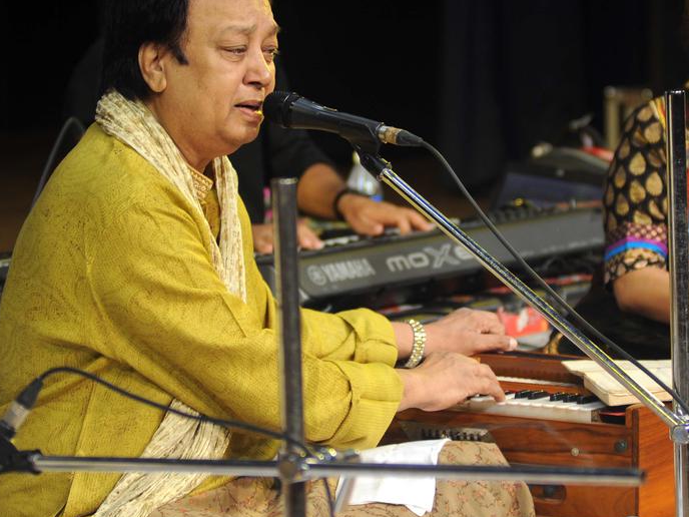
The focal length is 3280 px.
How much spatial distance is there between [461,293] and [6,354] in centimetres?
552

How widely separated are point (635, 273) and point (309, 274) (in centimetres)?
188

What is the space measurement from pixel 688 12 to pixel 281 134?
276cm

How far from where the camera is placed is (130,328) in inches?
212

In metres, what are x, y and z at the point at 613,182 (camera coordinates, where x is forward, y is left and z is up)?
(8.12, -0.67, 0.19)

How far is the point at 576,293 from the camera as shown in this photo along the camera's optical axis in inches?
432

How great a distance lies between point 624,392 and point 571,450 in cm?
24

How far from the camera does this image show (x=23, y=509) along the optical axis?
18.1 feet

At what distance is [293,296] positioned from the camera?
3736 mm

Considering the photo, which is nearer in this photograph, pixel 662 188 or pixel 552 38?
pixel 662 188

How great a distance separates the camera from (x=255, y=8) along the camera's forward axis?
18.7ft

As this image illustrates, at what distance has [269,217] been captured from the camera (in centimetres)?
1065

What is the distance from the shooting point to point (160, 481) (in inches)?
218

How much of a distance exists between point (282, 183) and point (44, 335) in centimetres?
178

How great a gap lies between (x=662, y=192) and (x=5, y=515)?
2.82 metres

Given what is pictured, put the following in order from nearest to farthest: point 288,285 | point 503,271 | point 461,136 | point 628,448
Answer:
point 288,285, point 503,271, point 628,448, point 461,136

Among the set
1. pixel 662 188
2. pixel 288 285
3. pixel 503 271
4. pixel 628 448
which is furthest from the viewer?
pixel 662 188

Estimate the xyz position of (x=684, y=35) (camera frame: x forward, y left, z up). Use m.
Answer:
(8.40, -0.87, 0.57)

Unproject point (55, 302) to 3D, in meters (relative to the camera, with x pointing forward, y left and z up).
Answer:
(5.43, 0.48, -0.07)

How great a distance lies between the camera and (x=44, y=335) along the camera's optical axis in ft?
17.8

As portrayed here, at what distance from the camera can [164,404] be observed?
18.1ft

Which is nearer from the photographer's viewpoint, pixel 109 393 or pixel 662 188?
pixel 109 393

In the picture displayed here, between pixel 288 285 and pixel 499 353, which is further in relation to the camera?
pixel 499 353
